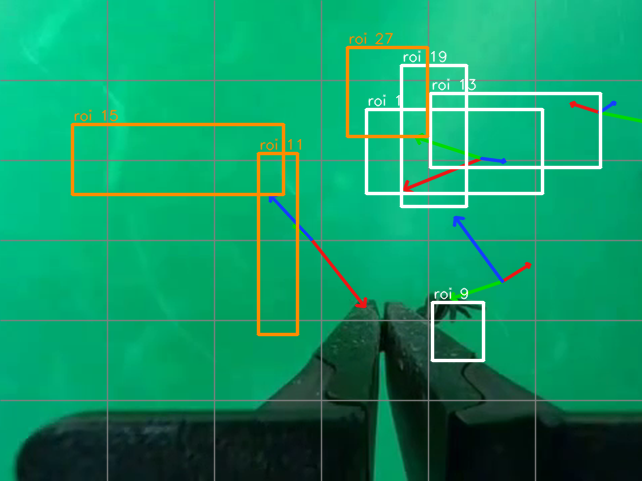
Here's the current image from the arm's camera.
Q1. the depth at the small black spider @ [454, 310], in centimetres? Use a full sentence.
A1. The small black spider @ [454, 310] lies at roughly 18.7 cm from the camera.

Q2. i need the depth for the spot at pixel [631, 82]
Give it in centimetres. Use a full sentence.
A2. From where the picture was taken, the spot at pixel [631, 82] is about 19.7 cm away.

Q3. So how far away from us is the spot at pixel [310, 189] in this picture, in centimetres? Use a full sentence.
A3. The z-distance from the camera to the spot at pixel [310, 189] is 18.6 cm.

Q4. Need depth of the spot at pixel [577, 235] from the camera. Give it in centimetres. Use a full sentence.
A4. The camera is separated from the spot at pixel [577, 235] by 19.3 cm.

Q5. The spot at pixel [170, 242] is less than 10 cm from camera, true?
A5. No

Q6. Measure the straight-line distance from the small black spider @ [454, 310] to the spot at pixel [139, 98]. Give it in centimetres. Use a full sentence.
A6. The estimated distance from the spot at pixel [139, 98] to the small black spider @ [454, 310] is 16.1 cm.

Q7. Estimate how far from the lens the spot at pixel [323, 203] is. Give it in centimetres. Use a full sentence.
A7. By my estimate, the spot at pixel [323, 203] is 18.6 cm from the camera.

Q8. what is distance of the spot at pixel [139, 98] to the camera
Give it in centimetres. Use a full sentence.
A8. Along the camera's viewing axis, the spot at pixel [139, 98] is 18.4 cm out.

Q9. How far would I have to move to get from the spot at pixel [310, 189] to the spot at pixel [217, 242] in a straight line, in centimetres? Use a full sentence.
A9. Measured point to point, the spot at pixel [310, 189] and the spot at pixel [217, 242] are 4.5 cm apart.

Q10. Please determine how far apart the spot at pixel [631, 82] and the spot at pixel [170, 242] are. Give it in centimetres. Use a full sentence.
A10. Going straight from the spot at pixel [631, 82] to the spot at pixel [170, 242] covers 22.4 cm.

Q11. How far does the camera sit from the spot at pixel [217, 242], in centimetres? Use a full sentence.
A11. Looking through the camera, the spot at pixel [217, 242] is about 18.3 cm away.

